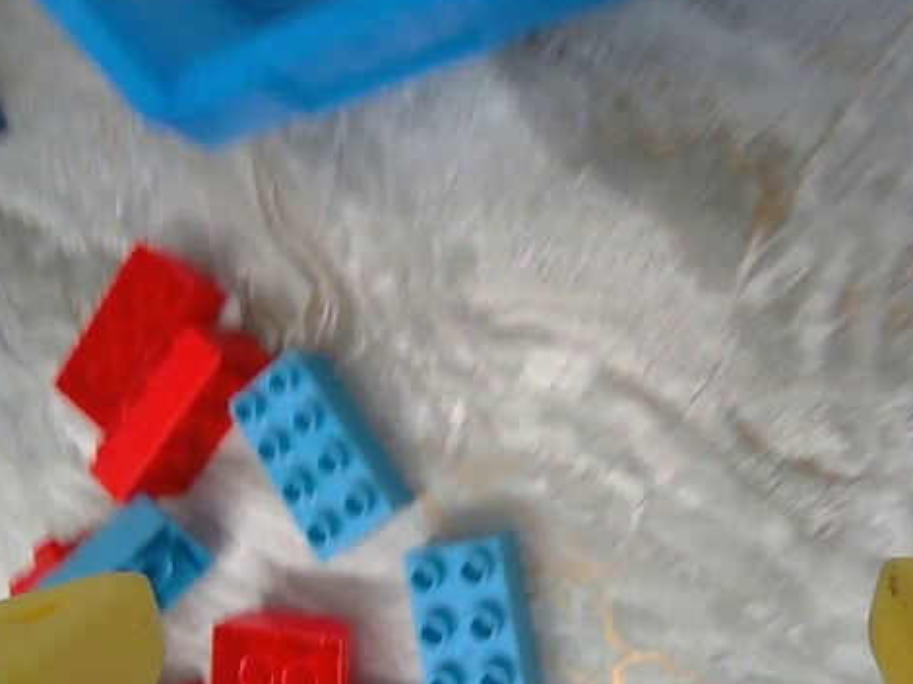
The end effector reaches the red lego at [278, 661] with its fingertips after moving 74 mm left, 132 mm down and 102 mm forward.
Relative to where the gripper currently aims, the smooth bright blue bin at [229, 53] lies 85 mm left and 46 mm up.
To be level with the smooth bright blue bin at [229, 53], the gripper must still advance 173 mm.
